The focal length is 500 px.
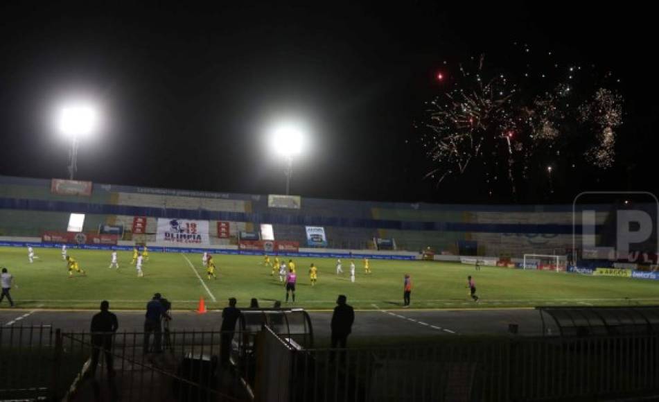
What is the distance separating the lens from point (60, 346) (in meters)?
9.12

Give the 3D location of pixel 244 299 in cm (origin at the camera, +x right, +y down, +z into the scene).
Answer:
(-455, 523, 2672)

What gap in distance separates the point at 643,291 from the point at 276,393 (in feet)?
143

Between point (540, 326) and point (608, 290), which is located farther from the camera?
point (608, 290)

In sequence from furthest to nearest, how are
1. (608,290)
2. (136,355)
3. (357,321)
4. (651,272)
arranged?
(651,272) → (608,290) → (357,321) → (136,355)

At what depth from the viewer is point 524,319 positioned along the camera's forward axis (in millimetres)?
24078

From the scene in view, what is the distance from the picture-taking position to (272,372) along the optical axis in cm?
754

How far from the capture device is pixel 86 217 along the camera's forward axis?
74.3 metres

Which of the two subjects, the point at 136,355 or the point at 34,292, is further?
the point at 34,292

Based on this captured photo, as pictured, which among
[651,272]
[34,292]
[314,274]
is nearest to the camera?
[34,292]

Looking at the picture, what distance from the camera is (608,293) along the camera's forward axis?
38281mm

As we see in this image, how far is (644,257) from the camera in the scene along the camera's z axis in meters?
66.9

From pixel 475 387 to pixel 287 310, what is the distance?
204 inches

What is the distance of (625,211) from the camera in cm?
7619

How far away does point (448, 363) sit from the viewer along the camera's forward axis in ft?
26.2

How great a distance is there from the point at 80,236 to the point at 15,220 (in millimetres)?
13420

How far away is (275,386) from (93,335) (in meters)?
4.15

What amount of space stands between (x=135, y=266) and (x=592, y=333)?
36.8 metres

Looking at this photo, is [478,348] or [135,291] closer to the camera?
[478,348]

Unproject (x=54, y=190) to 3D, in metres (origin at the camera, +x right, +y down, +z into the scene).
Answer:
(-41.77, -1.53, 76.00)

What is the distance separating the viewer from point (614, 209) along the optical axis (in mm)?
77875

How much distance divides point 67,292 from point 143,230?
51343 millimetres

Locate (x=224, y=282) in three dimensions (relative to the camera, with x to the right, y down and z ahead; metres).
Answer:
(-7.06, 5.49, 33.78)
